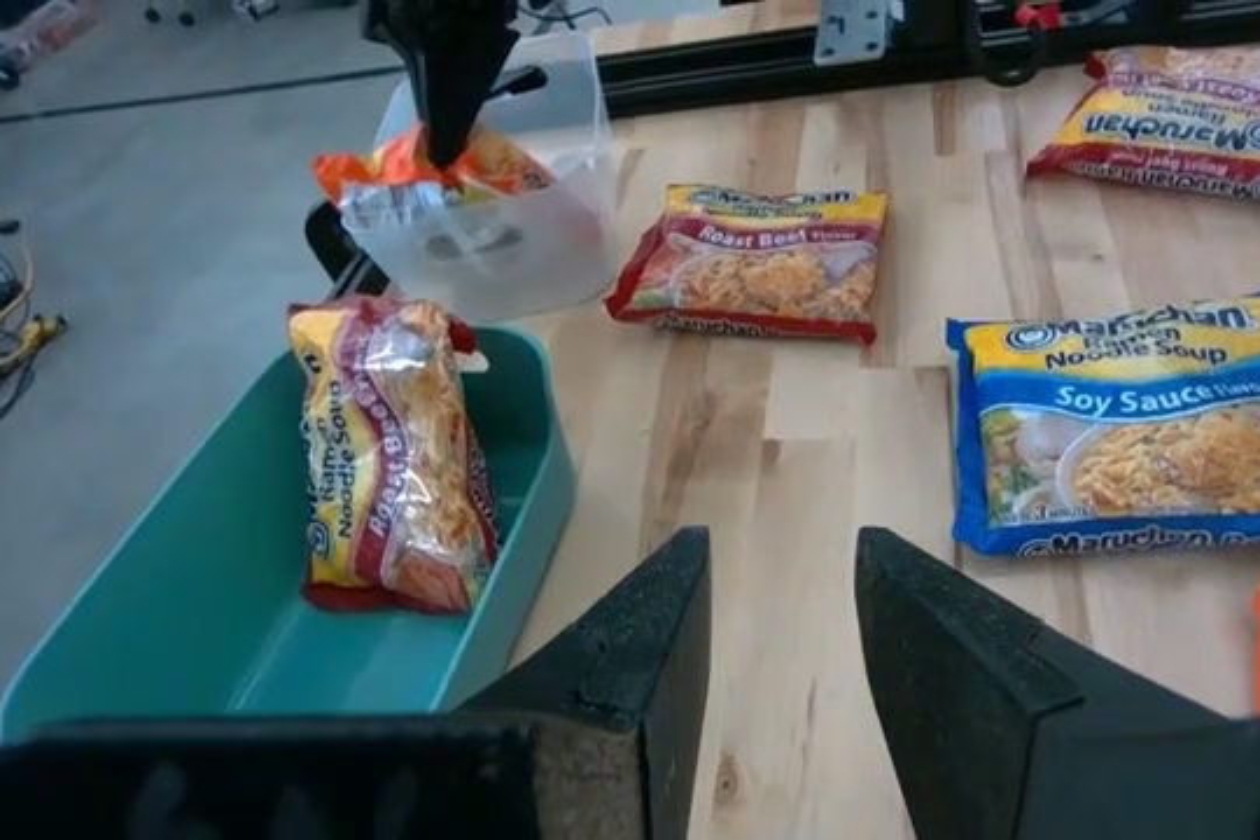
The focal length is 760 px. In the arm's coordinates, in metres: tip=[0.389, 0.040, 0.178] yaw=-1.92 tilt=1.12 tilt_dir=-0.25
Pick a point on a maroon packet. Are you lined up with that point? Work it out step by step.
Maroon packet: at (383, 449)
Going straight down, the gripper lands: below the picture
Offset right in the picture ≈ -0.172 m
Offset up in the picture ≈ 0.146 m
Picture right, in the arm's axes = (cos(yaw), sin(yaw)) = (cos(-1.92), sin(-1.92)) = (-0.342, -0.940)
Picture up, in the arm's axes = (-sin(yaw), cos(yaw)) = (0.940, -0.342)
Move = offset right · picture right + offset up · picture up = -0.172 · (-0.342, -0.940) + 0.146 · (0.940, -0.342) = (0.196, 0.112) m
New position = tip + move = (0.389, 0.040) + (0.196, 0.112) = (0.585, 0.152) m
Distance to move = √(0.196² + 0.112²) = 0.226 m
Lined up (within 0.02 m)? 0.226 ≥ 0.02, so no
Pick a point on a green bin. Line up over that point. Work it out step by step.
Green bin: at (208, 628)
Going straight down, the gripper lands: below the picture
Offset right in the picture ≈ -0.258 m
Offset up in the picture ≈ 0.094 m
Picture right, in the arm's axes = (cos(yaw), sin(yaw)) = (cos(-1.92), sin(-1.92)) = (-0.342, -0.940)
Picture up, in the arm's axes = (-sin(yaw), cos(yaw)) = (0.940, -0.342)
Move = offset right · picture right + offset up · picture up = -0.258 · (-0.342, -0.940) + 0.094 · (0.940, -0.342) = (0.177, 0.210) m
New position = tip + move = (0.389, 0.040) + (0.177, 0.210) = (0.566, 0.250) m
Distance to move = √(0.177² + 0.210²) = 0.275 m
Lined up to begin with (within 0.02 m)? 0.275 ≥ 0.02, so no
